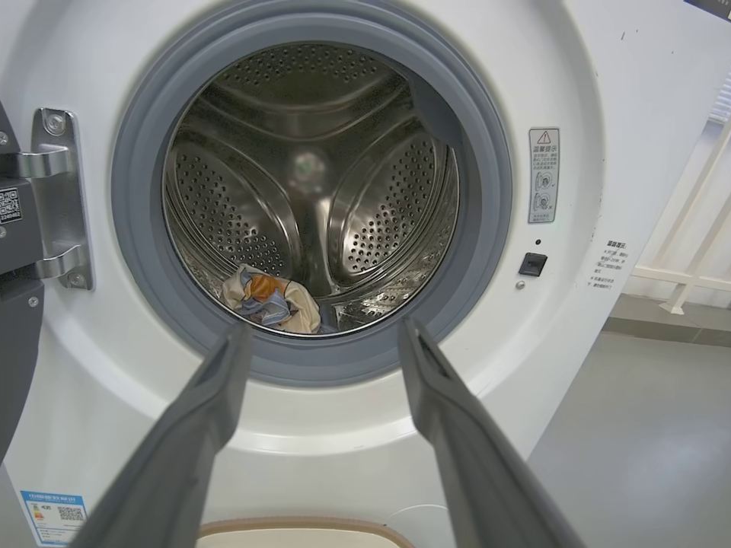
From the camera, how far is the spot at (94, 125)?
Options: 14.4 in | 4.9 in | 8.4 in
8.4 in

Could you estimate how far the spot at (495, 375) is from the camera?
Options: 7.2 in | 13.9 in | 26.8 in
13.9 in

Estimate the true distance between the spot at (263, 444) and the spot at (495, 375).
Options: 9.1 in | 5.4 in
9.1 in

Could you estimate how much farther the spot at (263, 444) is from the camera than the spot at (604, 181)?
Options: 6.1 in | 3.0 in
3.0 in

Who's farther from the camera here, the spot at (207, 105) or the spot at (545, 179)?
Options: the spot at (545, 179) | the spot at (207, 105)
the spot at (207, 105)

